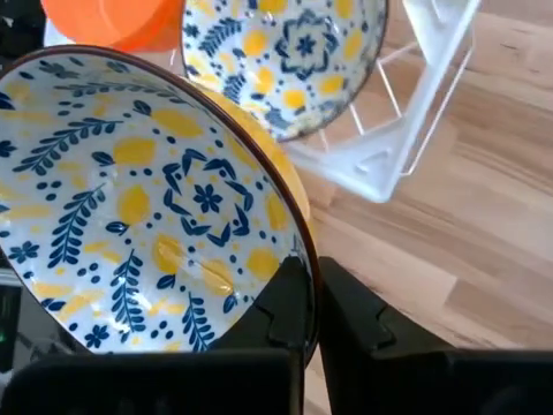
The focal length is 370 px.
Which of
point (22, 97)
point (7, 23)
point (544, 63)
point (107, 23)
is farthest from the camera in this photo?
point (7, 23)

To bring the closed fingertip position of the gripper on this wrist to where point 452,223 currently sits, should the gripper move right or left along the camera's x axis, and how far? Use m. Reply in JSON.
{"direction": "right", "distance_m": 0.154}

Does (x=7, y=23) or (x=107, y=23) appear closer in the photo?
(x=107, y=23)

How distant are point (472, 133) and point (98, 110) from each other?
0.315 meters

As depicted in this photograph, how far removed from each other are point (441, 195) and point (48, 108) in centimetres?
32.5

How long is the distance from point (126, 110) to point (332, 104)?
0.124 m

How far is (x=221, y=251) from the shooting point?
0.146m

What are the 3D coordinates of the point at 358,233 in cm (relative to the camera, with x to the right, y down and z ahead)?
(8.7, 2.7, 39.1)

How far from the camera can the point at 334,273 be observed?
0.090 metres

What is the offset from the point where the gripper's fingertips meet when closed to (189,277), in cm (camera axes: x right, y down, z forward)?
(-4.7, 1.0, 4.3)

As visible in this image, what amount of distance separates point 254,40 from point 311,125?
71 mm

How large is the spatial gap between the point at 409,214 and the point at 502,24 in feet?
0.594

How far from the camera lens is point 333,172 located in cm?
24.2

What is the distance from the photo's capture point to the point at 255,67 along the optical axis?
0.773 ft

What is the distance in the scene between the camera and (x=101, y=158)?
13.9cm

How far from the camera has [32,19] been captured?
0.537 m

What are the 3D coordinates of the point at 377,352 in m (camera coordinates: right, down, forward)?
(0.015, 0.022, 0.056)

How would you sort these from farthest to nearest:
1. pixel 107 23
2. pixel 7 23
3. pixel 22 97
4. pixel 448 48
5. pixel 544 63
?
1. pixel 7 23
2. pixel 544 63
3. pixel 107 23
4. pixel 448 48
5. pixel 22 97

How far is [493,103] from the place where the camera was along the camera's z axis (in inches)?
12.63

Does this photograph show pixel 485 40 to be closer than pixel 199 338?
No

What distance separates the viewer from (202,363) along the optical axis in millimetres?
34

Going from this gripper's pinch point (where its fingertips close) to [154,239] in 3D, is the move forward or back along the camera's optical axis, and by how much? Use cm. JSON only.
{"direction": "forward", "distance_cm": 4.4}

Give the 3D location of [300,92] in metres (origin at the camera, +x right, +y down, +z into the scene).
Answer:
(0.015, -0.071, 0.229)

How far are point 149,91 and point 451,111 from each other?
0.303 meters

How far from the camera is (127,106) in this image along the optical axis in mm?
123

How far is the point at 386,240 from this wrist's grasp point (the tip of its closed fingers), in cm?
28.8

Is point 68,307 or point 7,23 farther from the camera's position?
point 7,23
